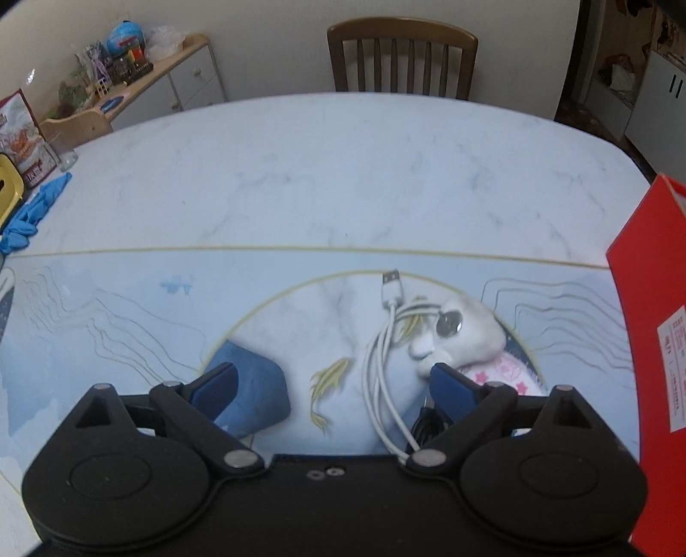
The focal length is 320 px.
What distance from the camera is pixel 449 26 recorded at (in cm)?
65.1

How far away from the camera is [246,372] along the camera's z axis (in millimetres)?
206

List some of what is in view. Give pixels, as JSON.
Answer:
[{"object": "red box", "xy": [652, 309]}, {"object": "black cable", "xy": [425, 424]}]

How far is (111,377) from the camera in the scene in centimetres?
20.8

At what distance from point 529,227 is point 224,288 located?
0.274 m

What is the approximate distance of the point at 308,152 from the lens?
1.091ft

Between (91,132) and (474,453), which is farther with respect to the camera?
(91,132)

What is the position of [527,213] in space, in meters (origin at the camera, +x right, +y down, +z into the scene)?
(0.182, -0.075, 0.263)

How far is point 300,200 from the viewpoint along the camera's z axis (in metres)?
0.290

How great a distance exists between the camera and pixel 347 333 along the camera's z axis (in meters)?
0.217

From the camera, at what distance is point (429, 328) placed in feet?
0.692

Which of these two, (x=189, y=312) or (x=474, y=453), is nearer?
(x=474, y=453)

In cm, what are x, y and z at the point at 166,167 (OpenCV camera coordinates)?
(-22.6, -16.2, 35.5)

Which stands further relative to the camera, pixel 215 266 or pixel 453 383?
pixel 215 266

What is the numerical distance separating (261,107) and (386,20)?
65.0cm

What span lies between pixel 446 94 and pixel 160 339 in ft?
3.493

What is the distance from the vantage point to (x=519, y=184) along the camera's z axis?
0.937ft

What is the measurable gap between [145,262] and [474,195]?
0.326 meters
